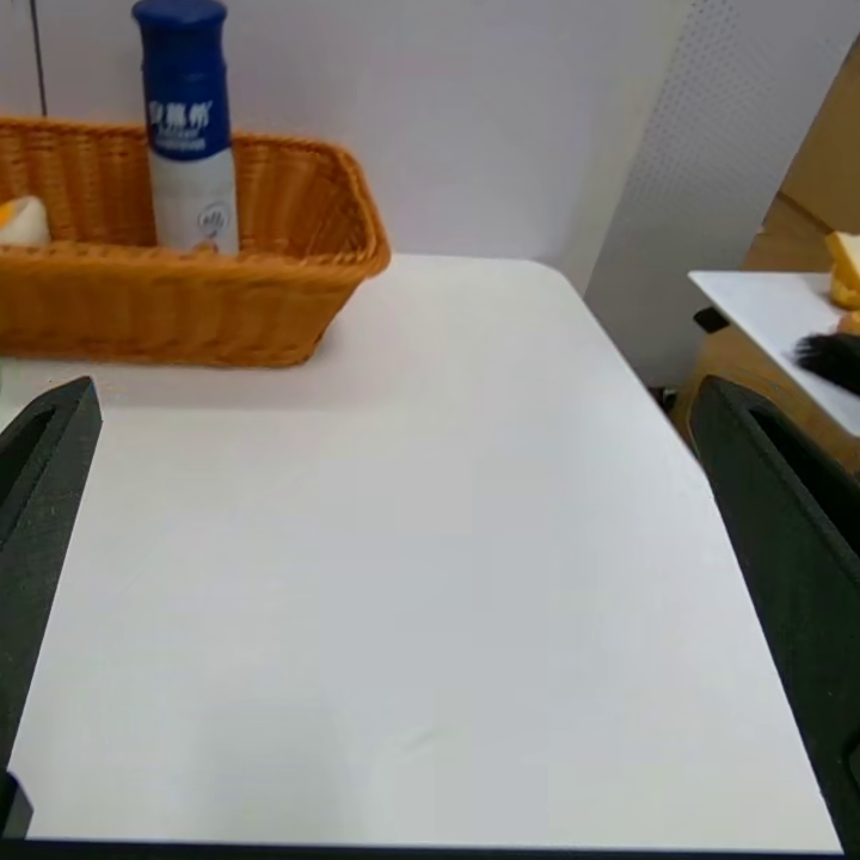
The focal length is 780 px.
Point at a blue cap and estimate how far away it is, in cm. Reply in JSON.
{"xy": [183, 38], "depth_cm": 38.3}
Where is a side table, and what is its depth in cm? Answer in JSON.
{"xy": [762, 303], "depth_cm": 117.2}
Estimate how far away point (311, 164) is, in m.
0.546
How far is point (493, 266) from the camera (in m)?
0.637
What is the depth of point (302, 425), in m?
0.450
